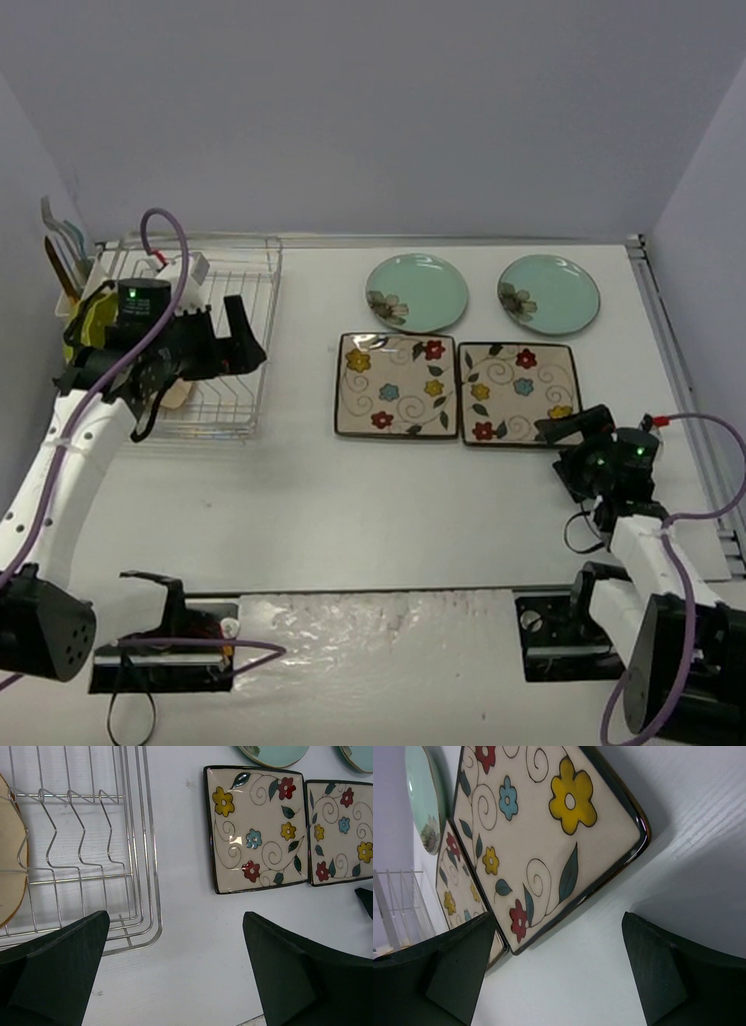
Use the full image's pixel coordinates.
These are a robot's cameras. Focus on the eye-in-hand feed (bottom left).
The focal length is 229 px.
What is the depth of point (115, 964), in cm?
34.2
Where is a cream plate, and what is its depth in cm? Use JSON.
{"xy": [8, 880], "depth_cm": 27.5}
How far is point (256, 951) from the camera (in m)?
0.125
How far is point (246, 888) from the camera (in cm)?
39.2
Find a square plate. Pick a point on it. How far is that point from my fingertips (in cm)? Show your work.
Where the fingertips would meet: pixel (175, 915), depth ≈ 14.9 cm
Square plate: pixel (256, 828), depth ≈ 39.9 cm
Ahead = object depth − fingertip depth = 39.9 − 14.9 = 25.0 cm
Right of the fingertips ≈ 13.3 cm
Down from the fingertips ≈ -12.5 cm
Total distance = √(ahead² + right² + down²) = √(25.0² + 13.3² + (-12.5)²) = 31.0 cm
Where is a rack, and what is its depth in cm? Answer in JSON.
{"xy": [87, 833], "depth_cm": 32.1}
